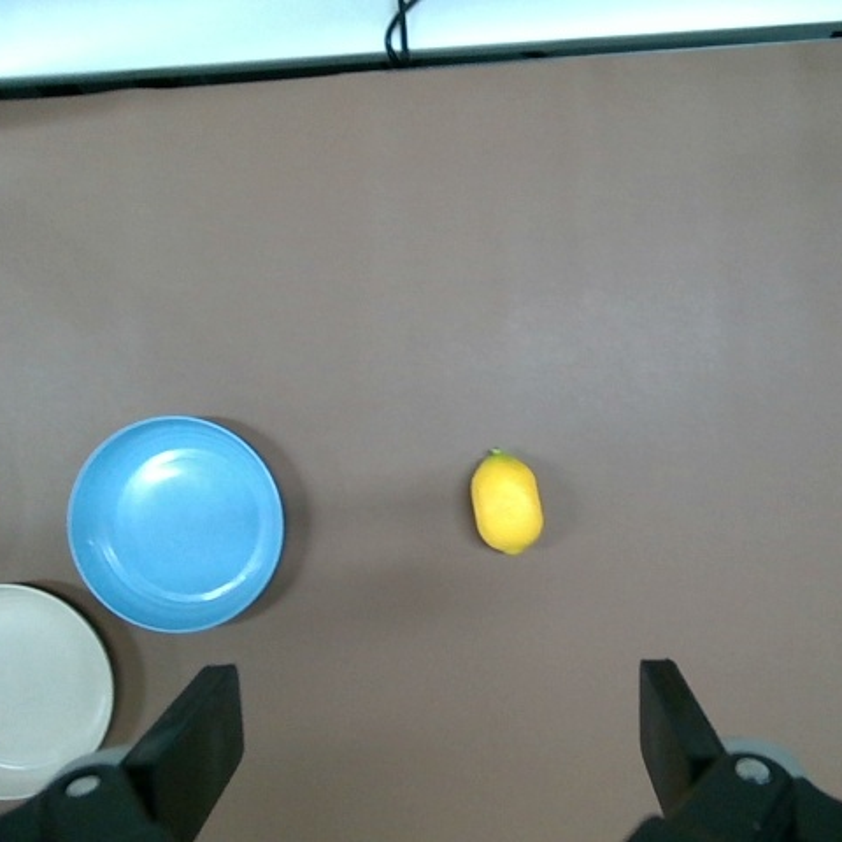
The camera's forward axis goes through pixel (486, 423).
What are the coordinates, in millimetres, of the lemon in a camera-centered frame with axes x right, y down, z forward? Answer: 15, 50, 575
